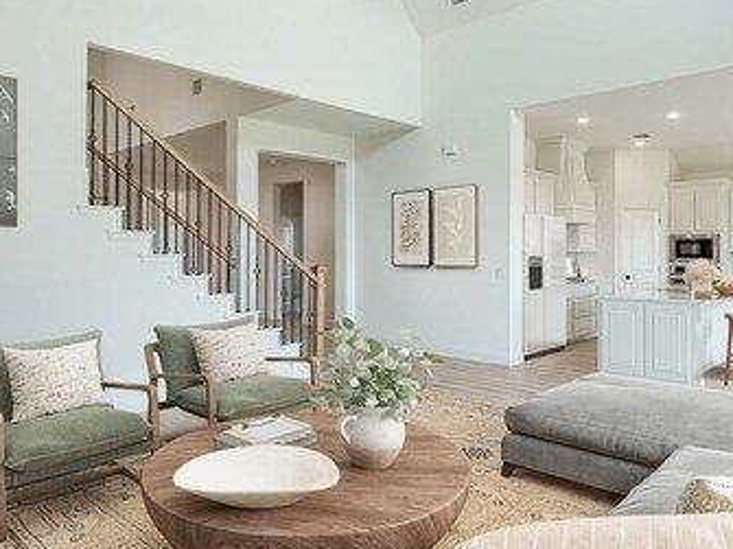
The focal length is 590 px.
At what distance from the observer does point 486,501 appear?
2822 mm

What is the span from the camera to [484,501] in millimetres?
2823

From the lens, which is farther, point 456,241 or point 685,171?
point 685,171

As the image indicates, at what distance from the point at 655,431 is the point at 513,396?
2.30m

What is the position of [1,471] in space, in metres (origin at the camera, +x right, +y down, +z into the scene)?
(-1.50, 0.81, 2.70)

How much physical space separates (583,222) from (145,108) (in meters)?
6.41

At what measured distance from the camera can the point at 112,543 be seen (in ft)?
8.65

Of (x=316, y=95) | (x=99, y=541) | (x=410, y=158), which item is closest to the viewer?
(x=99, y=541)

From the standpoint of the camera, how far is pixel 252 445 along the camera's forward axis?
2454 mm

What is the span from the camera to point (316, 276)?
17.6 ft

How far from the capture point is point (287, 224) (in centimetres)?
1106

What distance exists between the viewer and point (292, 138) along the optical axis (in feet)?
23.1

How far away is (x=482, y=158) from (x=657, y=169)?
3780 mm

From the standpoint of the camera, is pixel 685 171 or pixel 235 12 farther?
pixel 685 171

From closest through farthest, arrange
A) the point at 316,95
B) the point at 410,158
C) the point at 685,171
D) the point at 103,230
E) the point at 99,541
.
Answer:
the point at 99,541
the point at 103,230
the point at 316,95
the point at 410,158
the point at 685,171

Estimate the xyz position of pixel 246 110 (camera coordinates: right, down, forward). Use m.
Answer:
(-1.25, -1.78, 6.44)

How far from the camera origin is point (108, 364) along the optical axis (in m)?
4.55

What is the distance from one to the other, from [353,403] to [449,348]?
452cm

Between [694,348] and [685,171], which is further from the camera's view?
[685,171]

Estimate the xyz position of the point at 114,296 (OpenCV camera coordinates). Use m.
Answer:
(-1.80, 0.15, 4.55)

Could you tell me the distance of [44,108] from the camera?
166 inches

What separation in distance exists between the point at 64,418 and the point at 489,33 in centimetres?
519

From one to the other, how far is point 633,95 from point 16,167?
5031 millimetres
